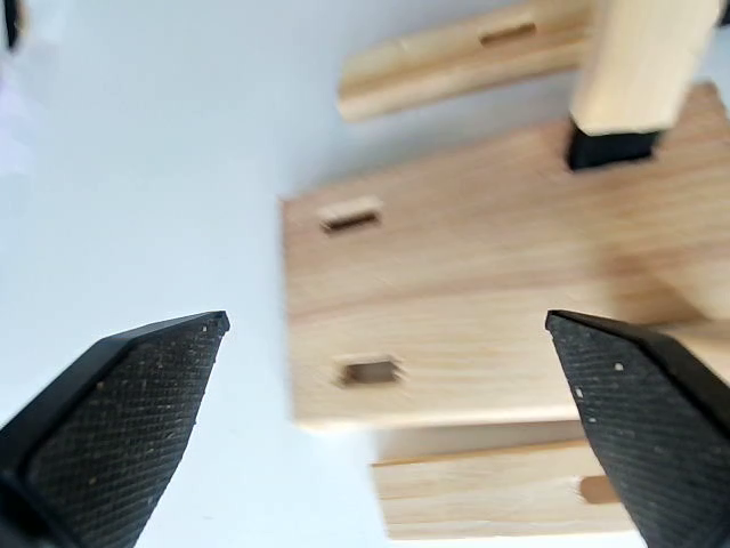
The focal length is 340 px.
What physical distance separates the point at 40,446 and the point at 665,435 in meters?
0.098

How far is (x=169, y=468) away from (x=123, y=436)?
0.055 feet

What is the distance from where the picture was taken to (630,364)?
67 millimetres

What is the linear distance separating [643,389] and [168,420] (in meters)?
0.095

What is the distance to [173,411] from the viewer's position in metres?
0.076

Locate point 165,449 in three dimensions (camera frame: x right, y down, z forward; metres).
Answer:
(-0.044, 0.032, 0.073)

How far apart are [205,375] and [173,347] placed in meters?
0.016

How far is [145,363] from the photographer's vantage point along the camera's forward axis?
0.067 meters

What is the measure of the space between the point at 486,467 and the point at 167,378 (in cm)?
14.8

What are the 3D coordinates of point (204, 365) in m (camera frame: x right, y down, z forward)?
(-0.044, 0.018, 0.089)

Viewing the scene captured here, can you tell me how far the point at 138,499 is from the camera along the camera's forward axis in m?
0.064

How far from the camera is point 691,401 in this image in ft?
0.180

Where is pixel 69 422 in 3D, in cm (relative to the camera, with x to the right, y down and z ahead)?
(-4.7, 1.9, 5.2)

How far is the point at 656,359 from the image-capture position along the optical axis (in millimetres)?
62

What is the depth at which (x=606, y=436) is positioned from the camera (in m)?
0.075

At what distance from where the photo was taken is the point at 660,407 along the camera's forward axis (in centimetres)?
6.0

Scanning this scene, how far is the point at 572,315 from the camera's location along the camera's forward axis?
89mm

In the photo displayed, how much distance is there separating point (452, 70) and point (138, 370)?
25.1 centimetres
